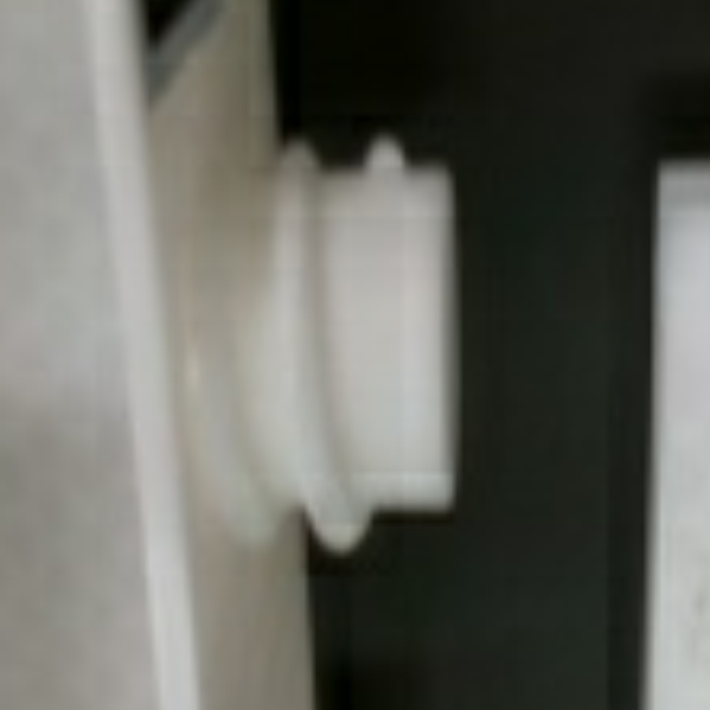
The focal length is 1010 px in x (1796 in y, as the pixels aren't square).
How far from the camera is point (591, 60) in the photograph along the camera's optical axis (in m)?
0.129

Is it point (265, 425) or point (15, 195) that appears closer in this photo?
point (265, 425)

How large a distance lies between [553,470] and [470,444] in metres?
0.012

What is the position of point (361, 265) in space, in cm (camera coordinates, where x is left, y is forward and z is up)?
(-0.1, 10.4, 0.5)

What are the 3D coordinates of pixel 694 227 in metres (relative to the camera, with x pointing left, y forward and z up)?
(-0.042, 0.123, 0.009)

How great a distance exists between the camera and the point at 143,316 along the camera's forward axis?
0.098 m

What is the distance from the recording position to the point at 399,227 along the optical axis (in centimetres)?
10.5

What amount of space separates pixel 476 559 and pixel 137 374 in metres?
0.064

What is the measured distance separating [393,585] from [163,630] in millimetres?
52

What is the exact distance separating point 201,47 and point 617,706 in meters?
0.083

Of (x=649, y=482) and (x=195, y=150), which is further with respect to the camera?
(x=649, y=482)

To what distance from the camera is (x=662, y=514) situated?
129mm

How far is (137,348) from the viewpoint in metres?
0.099

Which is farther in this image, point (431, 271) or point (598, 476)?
point (598, 476)

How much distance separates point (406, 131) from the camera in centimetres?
13.5

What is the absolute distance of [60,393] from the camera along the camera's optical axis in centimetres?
15.1

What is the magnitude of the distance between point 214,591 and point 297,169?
2.8cm

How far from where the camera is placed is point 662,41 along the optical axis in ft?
0.417

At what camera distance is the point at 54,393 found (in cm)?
15.1

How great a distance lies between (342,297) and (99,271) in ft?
0.177

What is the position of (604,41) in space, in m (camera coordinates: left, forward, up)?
(-0.032, 0.128, 0.023)
